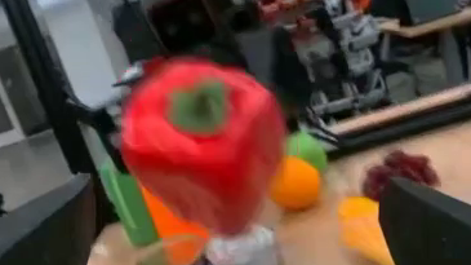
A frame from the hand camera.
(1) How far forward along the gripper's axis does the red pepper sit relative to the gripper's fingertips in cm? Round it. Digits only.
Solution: 7
